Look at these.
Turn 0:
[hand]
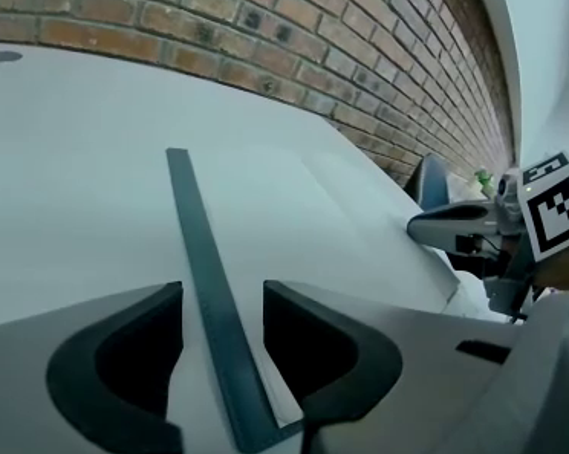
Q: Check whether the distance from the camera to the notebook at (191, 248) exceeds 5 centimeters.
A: yes
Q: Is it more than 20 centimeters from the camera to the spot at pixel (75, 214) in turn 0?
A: no
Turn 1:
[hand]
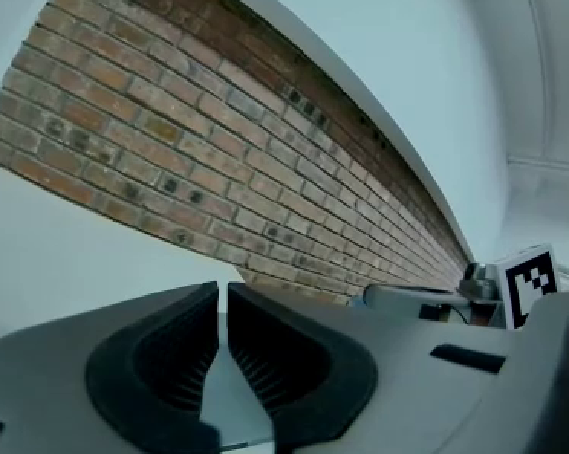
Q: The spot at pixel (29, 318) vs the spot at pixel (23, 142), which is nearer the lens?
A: the spot at pixel (29, 318)
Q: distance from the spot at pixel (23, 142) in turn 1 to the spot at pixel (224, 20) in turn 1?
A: 61.6 centimeters
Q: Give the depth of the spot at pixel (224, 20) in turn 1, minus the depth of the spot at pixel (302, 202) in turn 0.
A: 22.2 centimeters
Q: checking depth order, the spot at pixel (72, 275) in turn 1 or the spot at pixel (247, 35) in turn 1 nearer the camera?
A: the spot at pixel (72, 275) in turn 1
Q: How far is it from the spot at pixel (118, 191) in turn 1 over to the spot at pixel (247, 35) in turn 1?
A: 56.1 centimeters
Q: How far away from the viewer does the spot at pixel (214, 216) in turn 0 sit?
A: 15.8 centimeters
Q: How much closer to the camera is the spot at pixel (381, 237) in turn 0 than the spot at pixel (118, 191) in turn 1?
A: 20.3 centimeters
